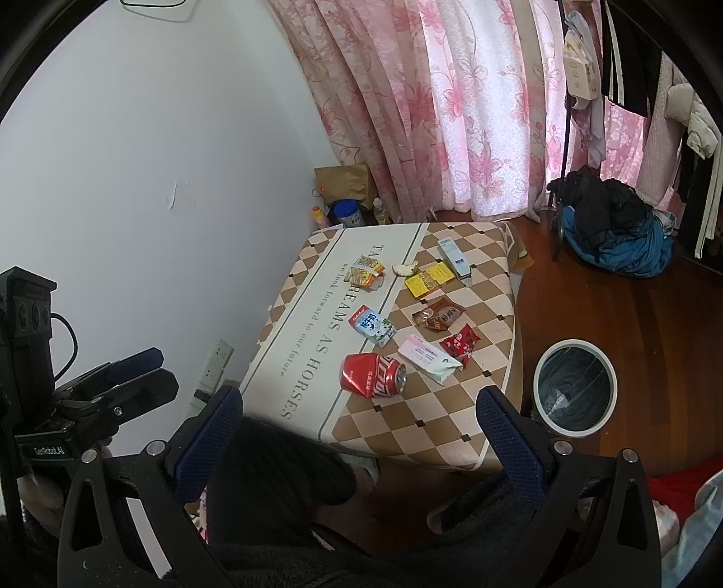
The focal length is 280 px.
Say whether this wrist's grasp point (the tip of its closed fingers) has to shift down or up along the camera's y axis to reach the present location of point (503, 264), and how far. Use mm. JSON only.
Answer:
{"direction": "up", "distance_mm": 131}

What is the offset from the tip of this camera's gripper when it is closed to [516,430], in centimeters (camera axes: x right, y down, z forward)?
(5.2, 0.5, -5.2)

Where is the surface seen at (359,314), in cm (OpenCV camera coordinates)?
(0.0, 1.4, 56.9)

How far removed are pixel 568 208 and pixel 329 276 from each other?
3.357ft

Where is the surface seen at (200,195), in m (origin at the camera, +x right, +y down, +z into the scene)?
(-0.539, -0.381, 0.789)

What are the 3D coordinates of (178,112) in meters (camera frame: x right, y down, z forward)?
(-0.602, -0.651, 0.612)

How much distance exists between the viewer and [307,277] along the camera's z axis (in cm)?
73.7

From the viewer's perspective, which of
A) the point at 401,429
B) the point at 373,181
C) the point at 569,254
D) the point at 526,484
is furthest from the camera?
the point at 373,181

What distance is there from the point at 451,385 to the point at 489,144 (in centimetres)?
97.0

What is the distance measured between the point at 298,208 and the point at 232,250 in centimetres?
45.0

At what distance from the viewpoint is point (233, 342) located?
0.993m

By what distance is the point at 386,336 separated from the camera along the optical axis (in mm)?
542

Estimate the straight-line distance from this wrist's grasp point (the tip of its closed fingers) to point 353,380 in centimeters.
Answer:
35.1

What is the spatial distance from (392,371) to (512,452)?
37.6 centimetres

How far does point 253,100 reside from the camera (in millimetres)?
891

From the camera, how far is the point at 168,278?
72.4cm

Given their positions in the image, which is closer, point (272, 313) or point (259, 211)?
point (272, 313)

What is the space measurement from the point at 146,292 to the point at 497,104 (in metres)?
1.357

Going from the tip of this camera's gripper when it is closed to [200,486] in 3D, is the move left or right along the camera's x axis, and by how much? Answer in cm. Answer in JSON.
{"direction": "left", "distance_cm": 5.3}

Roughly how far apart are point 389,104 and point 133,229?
0.961 m

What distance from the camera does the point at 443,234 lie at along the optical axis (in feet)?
2.190

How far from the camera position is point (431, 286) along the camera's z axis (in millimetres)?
576

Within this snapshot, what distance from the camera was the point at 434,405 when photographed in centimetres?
44.5

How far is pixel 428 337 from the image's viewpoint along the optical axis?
52.6cm

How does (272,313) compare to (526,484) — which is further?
(272,313)

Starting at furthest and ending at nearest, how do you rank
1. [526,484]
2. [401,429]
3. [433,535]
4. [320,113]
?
1. [320,113]
2. [433,535]
3. [401,429]
4. [526,484]
